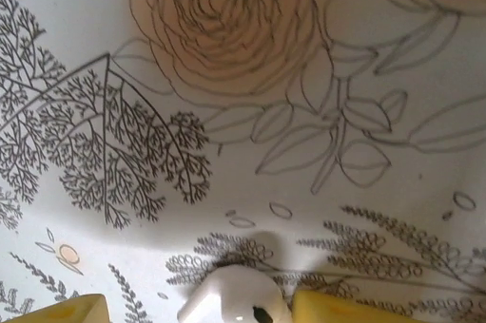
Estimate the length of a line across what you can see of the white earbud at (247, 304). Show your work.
Actual size: about 2.6 cm
Opposite edges: (194, 291), (290, 315)
Apparent size = sqrt((290 - 194)^2 + (315 - 291)^2) = 99 px
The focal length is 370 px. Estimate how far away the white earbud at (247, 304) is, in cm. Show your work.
Distance = focal length * actual size / apparent size = 370 * 2.6 / 99 = 9.7 cm
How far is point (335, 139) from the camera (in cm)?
7.3
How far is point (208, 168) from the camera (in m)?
0.09
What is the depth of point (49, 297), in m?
0.14
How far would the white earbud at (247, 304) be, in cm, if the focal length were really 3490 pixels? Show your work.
Distance = focal length * actual size / apparent size = 3490 * 2.6 / 99 = 91.7 cm
